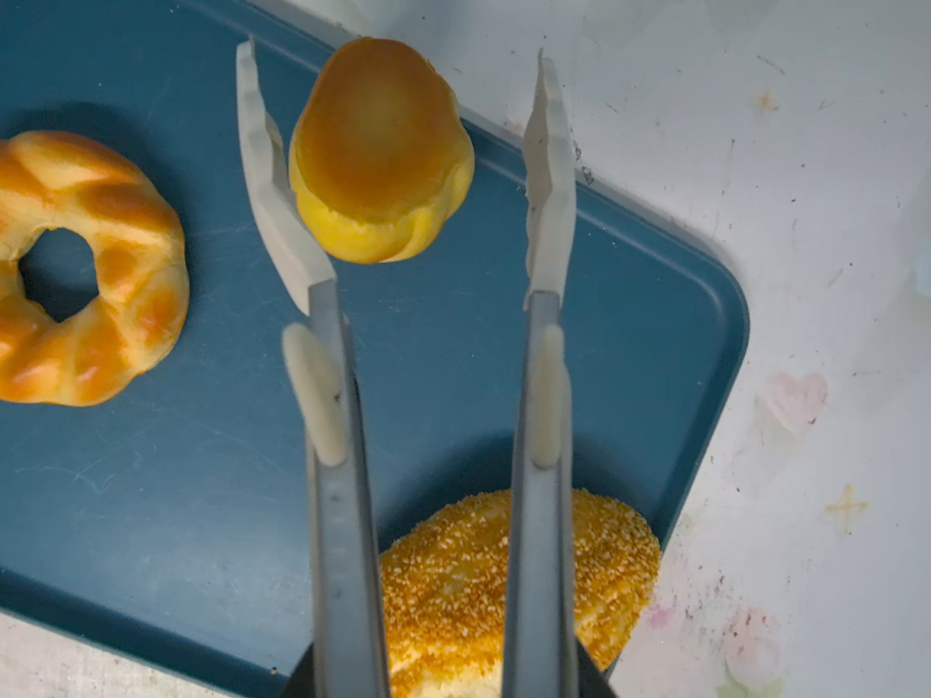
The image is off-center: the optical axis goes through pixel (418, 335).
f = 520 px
Question: Assuming camera axes x right, y forward, z up, what's the position vector of the yellow bun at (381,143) with respect to the gripper fingertips, in mm?
Answer: (-19, 87, 124)

